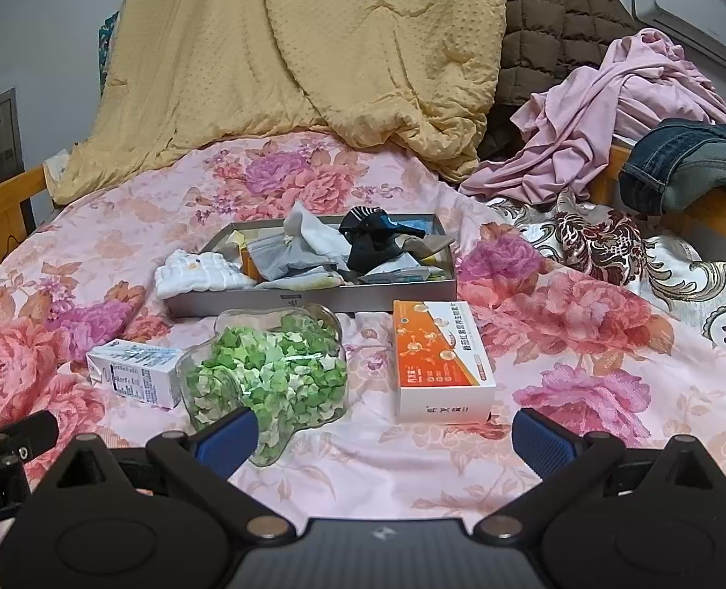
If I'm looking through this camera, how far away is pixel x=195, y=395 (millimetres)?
About 301 millimetres.
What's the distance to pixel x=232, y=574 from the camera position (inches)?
About 1.7 inches.
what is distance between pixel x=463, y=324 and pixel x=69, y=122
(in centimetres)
About 160.4 centimetres.
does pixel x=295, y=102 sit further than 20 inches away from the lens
Yes.
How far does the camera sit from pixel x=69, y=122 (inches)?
About 43.8 inches.
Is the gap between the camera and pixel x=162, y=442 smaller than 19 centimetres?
Yes.
